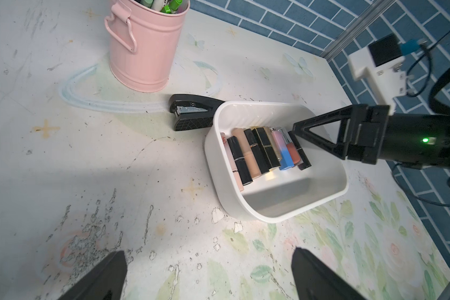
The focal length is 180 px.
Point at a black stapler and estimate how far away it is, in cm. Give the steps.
Location: (193, 108)
Opposite edges: (196, 95), (196, 128)
Size in the image = 128 − 95 = 33 px
True size ≈ 5.0 cm
Distance = focal length × true size ÷ size in the image = 180 × 5.0 ÷ 33 = 27.3 cm
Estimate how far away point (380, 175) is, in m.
0.501
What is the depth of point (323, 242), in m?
0.310
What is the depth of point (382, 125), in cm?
20.5
